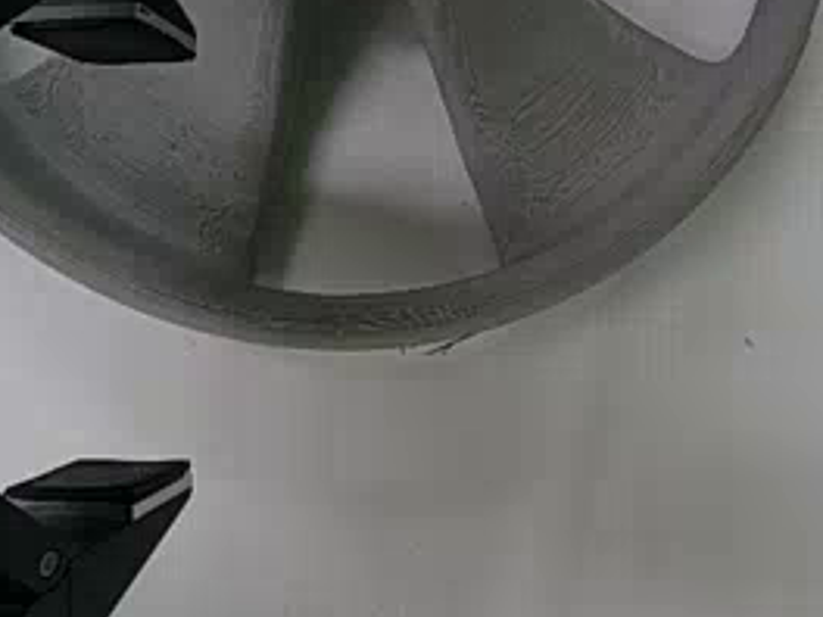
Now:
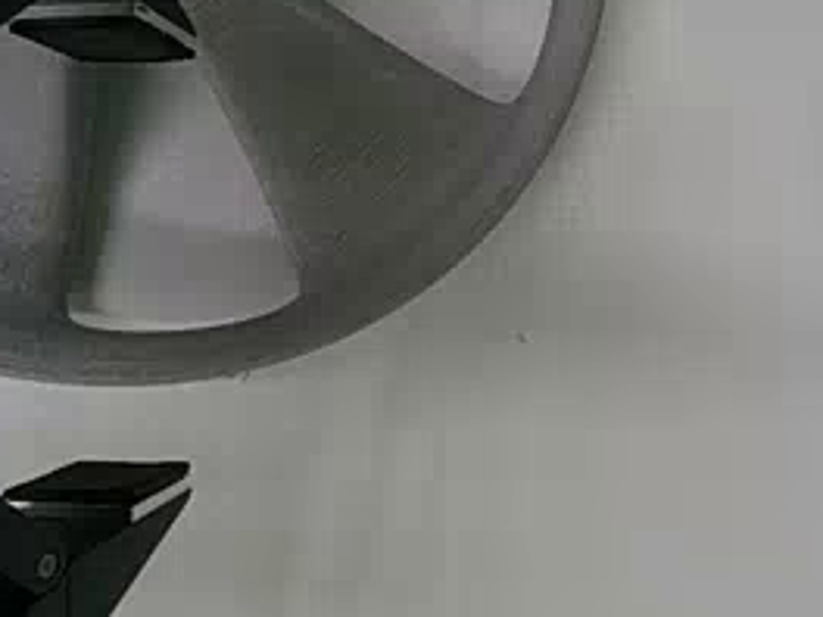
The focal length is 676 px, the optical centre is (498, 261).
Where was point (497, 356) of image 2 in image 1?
[716, 356]
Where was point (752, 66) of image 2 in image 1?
out of view
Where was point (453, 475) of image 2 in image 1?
[670, 507]
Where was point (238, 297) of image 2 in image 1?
[432, 272]
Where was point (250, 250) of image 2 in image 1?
[447, 221]
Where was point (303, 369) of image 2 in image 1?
[497, 363]
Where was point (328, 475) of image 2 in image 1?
[522, 497]
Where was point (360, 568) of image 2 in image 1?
out of view
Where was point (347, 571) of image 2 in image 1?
out of view
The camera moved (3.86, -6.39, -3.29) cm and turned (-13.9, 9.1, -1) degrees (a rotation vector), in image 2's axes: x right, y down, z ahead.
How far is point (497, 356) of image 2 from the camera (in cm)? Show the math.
Match in image 1: (716, 356)
Lens distortion: small
With the camera's turn undone = (716, 356) rotated by (13.9, -9.1, 1) degrees = (601, 193)
Disparity in y = 193 − 356 = -163 px
Pixels from centre = 193 − 261 = -68 px
Depth = (focal length × move down − pixels from centre × move ahead) / disparity = (676 × (-6.39) − (-68) × (-3.29)) / (-163) = (-4319.64 − 223.72) / (-163) = -4543.36 / (-163) = 27.9 cm
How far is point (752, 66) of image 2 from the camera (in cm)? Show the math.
Match in image 1: out of view, so can't triangulate
Estimated depth ≈ 28.1 cm
